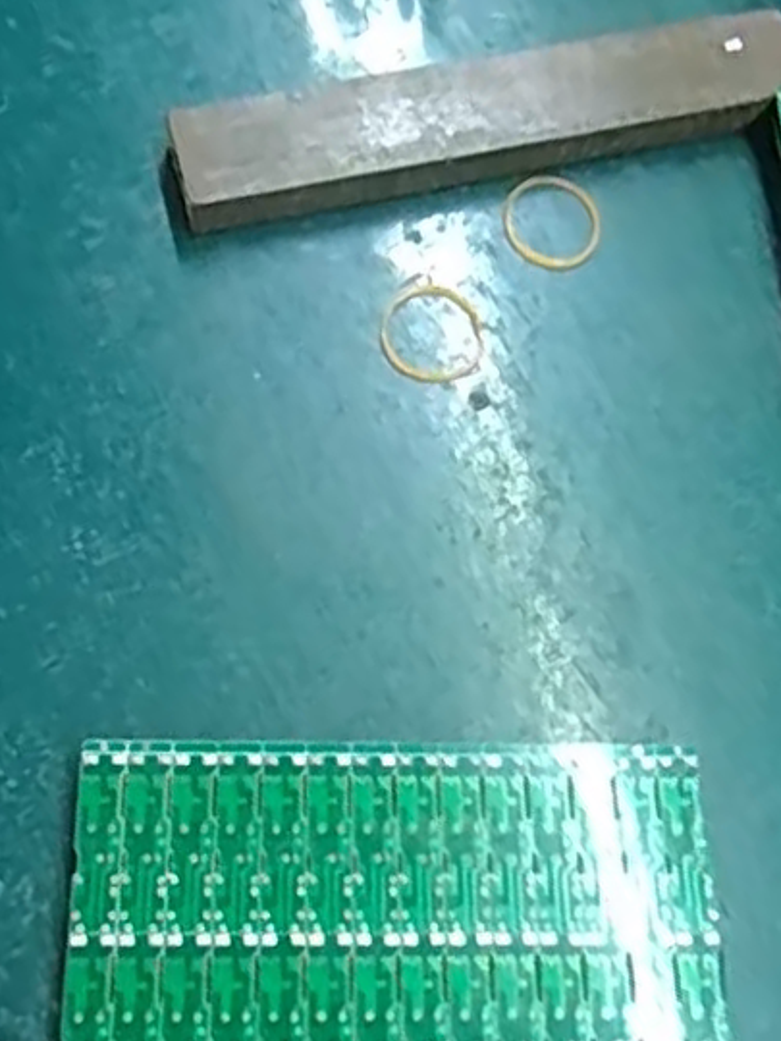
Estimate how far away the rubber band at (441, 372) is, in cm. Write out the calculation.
Edge pixels: (428, 278), (429, 385)
True size ≈ 3.1 cm
Size in pixels = √((429 − 428)² + (385 − 278)²) = 107 px
Focal length ≈ 1130 px
Depth = focal length × true size ÷ size in pixels = 1130 × 3.1 ÷ 107 = 32.7 cm
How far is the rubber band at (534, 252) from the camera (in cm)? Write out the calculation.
Edge pixels: (501, 223), (602, 223)
True size ≈ 3.1 cm
Size in pixels = 602 − 501 = 101 px
Depth = focal length × true size ÷ size in pixels = 1130 × 3.1 ÷ 101 = 34.7 cm
